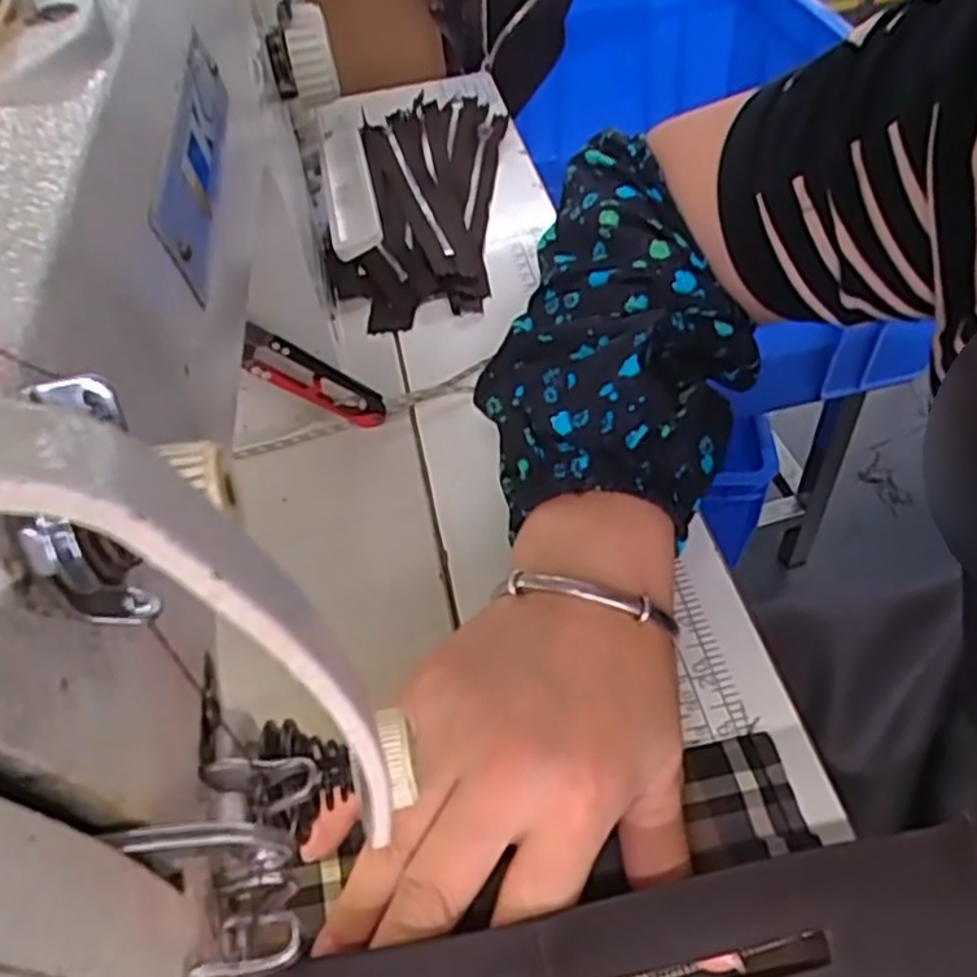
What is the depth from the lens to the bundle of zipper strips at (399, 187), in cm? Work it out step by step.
Edges: (408, 109), (408, 330)
Real size across the line of sight ≈ 14.4 cm
Size in the image = 330 - 109 = 221 px
Focal length ≈ 830 px
Distance = focal length · real size / size in the image = 830 · 14.4 / 221 = 54.1 cm
